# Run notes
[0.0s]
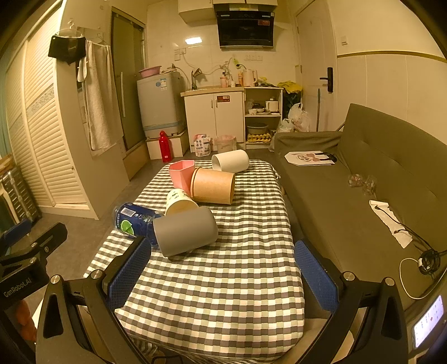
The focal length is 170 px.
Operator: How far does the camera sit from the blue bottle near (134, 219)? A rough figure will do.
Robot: The depth of the blue bottle near (134, 219) is 0.28m.
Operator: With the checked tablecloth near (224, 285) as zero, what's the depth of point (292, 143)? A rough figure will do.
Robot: Compared with the checked tablecloth near (224, 285), point (292, 143) is farther from the lens by 0.93m.
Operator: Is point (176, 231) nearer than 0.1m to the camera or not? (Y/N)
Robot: N
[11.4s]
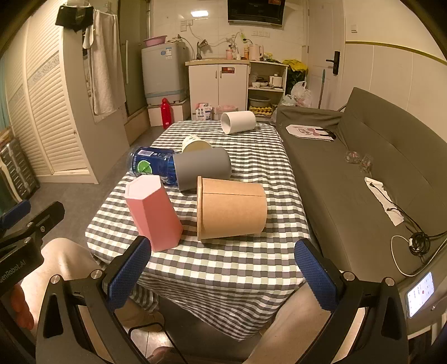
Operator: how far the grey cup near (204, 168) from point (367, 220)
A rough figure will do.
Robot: The 3D distance between the grey cup near (204, 168) and point (367, 220) comes to 0.66m.
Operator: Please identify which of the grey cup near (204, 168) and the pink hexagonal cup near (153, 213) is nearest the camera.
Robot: Between the grey cup near (204, 168) and the pink hexagonal cup near (153, 213), the one closer to the camera is the pink hexagonal cup.
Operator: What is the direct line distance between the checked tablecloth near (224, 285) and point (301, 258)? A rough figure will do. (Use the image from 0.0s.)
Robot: The estimated distance from point (301, 258) to the checked tablecloth near (224, 285) is 0.18m.
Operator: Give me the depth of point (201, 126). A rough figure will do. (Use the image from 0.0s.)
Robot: Measured from the camera, point (201, 126) is 2.01m away.
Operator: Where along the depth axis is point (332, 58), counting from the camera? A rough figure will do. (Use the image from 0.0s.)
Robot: Point (332, 58) appears at a camera distance of 1.00m.
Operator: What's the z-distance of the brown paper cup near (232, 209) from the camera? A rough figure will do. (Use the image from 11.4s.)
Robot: The depth at the brown paper cup near (232, 209) is 0.20m.
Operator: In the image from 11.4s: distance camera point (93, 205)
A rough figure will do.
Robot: Seen from the camera, point (93, 205) lies at a depth of 0.96m.
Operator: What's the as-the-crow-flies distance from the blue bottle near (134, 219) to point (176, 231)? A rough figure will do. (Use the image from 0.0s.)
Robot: As the crow flies, the blue bottle near (134, 219) to point (176, 231) is 0.09m.
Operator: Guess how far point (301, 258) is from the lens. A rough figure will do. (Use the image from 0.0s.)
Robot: The distance between the lens and point (301, 258) is 0.09m.
